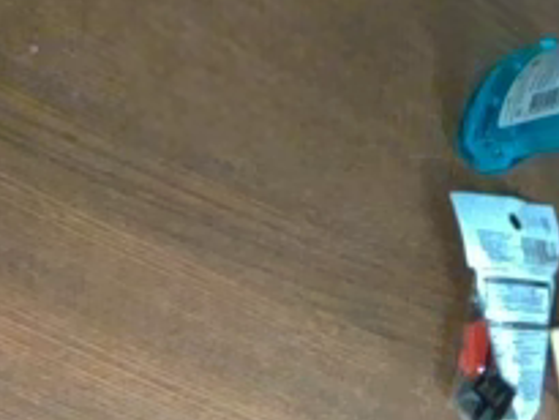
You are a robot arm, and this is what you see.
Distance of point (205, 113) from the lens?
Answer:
About 42.0 centimetres.
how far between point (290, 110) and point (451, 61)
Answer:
Around 9.8 centimetres.
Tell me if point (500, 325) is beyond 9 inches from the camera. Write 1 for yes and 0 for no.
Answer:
1
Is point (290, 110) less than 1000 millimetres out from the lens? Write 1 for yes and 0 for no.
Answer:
1
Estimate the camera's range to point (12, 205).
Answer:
Estimated at 38.8 centimetres.
